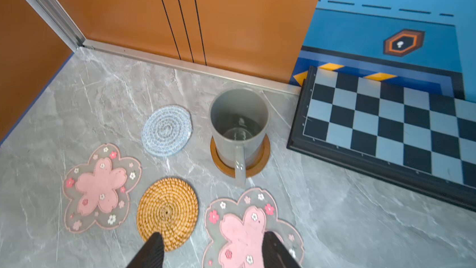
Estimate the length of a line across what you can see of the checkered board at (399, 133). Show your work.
Actual size ~ 15.7 cm
Endpoints: (388, 181), (411, 89)
Size in pixels = sqrt((411 - 388)**2 + (181 - 89)**2) = 95 px
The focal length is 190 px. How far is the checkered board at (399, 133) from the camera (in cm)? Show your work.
Distance = focal length * actual size / size in pixels = 190 * 15.7 / 95 = 31.4 cm
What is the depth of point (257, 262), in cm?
28.3
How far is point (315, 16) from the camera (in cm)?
30.0
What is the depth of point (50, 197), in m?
0.362
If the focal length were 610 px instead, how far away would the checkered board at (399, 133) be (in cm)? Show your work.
Distance = focal length * actual size / size in pixels = 610 * 15.7 / 95 = 100.8 cm
